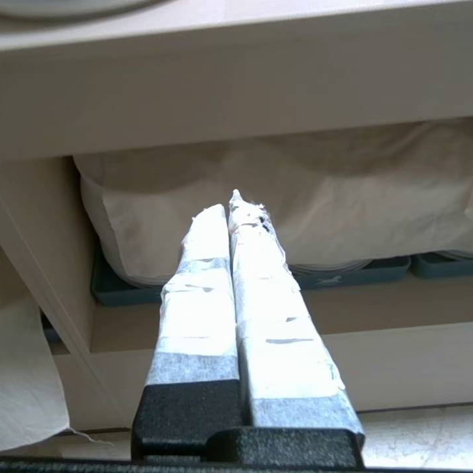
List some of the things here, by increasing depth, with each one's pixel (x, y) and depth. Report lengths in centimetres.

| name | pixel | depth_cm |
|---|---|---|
| teal plastic tray | [392, 269] | 70.1 |
| teal plastic tray | [109, 290] | 71.7 |

